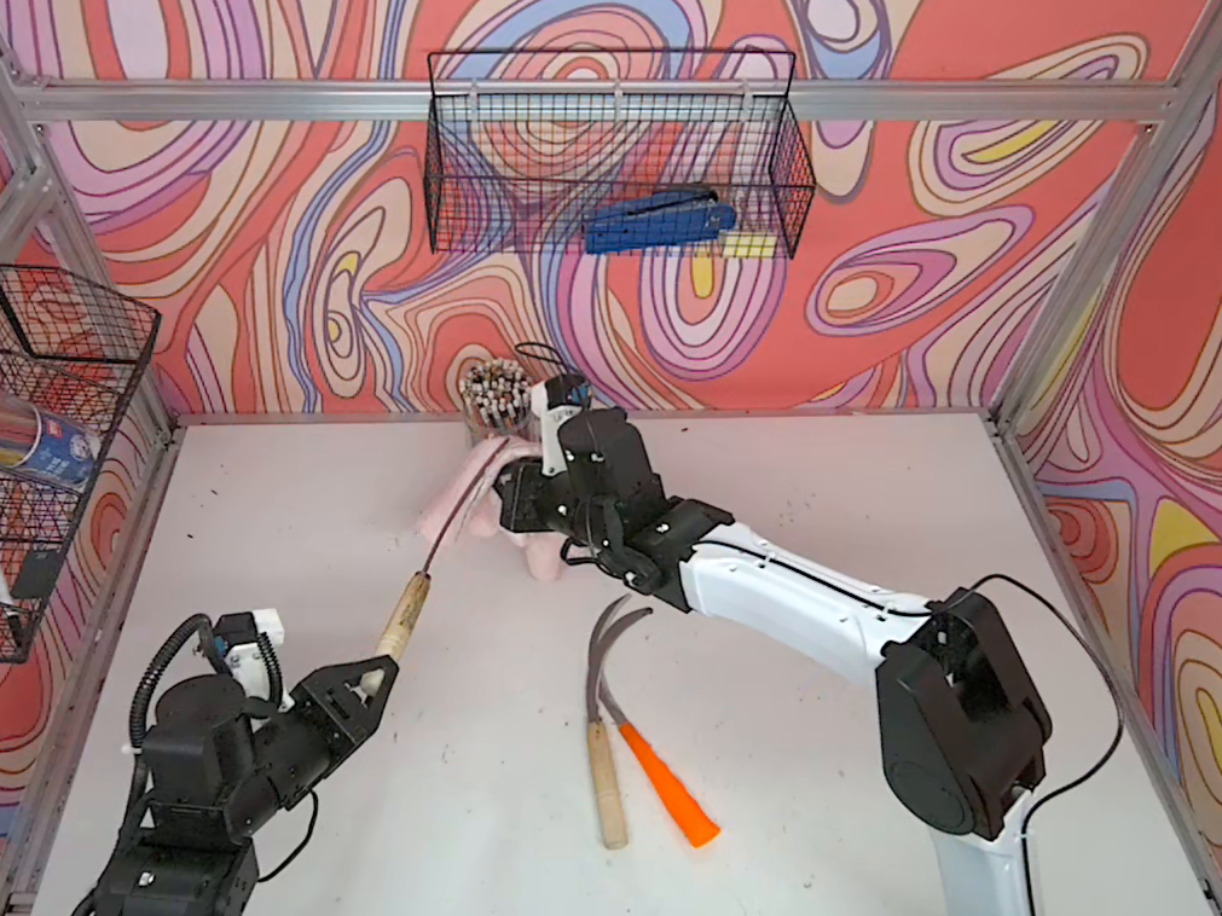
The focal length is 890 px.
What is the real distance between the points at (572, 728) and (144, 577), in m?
0.545
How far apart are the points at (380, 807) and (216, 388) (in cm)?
64.0
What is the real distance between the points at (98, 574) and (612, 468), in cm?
74.7
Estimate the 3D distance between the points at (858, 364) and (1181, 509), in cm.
41.9
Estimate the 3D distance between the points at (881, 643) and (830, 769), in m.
0.418
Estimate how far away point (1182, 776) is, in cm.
94.2
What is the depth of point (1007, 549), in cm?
109.7
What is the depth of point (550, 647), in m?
0.999
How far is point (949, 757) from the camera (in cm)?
51.7
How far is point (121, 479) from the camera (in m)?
1.170
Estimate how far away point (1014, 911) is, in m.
0.595
